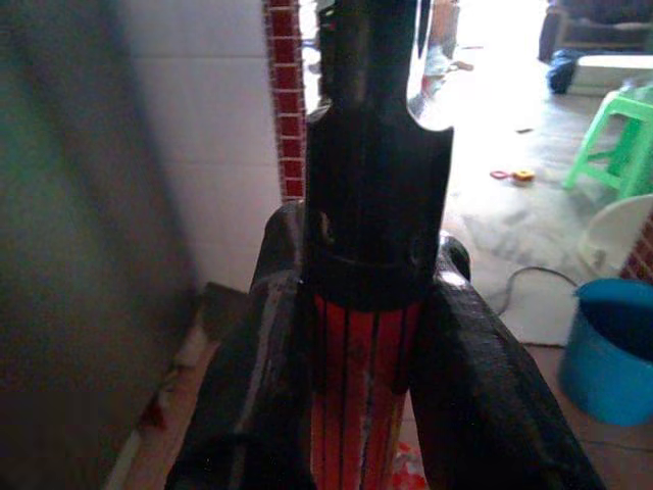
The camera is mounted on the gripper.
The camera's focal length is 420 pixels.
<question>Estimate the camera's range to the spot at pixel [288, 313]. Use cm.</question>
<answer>6.7 cm</answer>
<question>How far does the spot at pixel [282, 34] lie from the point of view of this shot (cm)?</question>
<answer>79.0 cm</answer>
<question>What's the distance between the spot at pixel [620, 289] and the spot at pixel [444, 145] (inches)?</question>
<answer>44.0 in</answer>
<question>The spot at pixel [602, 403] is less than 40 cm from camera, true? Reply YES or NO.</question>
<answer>NO</answer>
